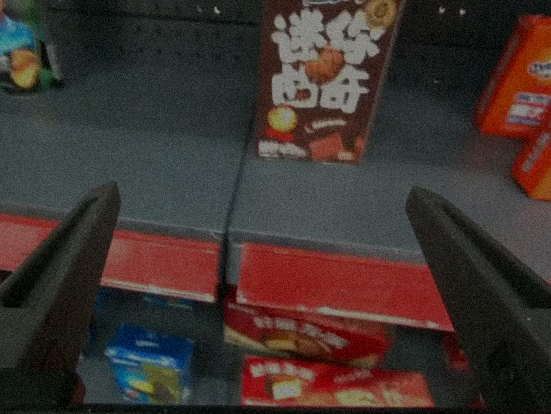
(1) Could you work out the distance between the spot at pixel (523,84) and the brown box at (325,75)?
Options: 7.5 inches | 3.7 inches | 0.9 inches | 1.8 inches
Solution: 7.5 inches
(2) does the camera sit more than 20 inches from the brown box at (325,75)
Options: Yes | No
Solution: No
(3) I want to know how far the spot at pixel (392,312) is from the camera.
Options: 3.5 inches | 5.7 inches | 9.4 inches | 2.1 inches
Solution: 9.4 inches
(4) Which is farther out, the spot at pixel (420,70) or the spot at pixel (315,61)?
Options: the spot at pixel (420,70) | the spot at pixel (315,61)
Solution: the spot at pixel (420,70)
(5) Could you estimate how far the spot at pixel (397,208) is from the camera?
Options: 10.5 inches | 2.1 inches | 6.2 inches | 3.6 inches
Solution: 10.5 inches
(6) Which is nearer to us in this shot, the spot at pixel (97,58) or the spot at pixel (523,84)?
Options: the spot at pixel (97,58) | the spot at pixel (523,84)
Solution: the spot at pixel (523,84)
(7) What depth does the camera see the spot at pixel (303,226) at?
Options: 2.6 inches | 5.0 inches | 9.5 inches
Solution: 9.5 inches
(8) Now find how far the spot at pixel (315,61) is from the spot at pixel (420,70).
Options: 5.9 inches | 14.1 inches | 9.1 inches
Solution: 9.1 inches
